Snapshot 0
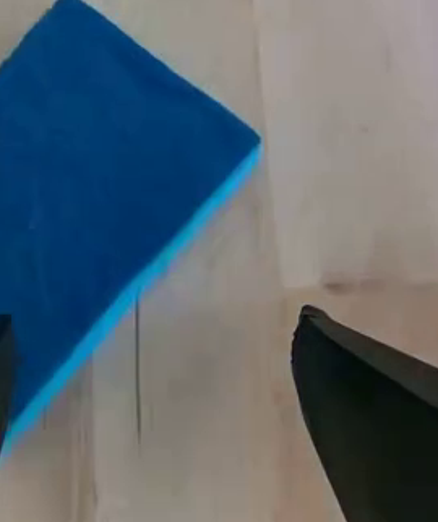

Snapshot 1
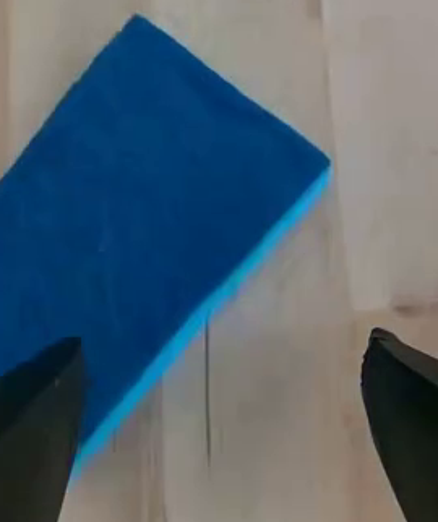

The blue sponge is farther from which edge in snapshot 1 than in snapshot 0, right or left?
Left
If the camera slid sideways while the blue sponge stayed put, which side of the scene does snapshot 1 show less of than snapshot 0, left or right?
Right
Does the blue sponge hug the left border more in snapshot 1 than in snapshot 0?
No
